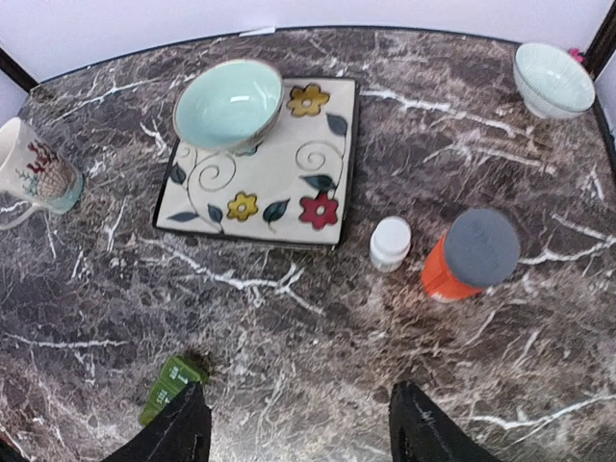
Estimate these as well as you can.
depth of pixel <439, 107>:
34.6 cm
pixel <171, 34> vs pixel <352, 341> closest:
pixel <352, 341>
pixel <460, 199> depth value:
30.7 cm
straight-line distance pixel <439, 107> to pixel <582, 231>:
22.0 cm
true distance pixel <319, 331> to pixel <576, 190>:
33.0 cm
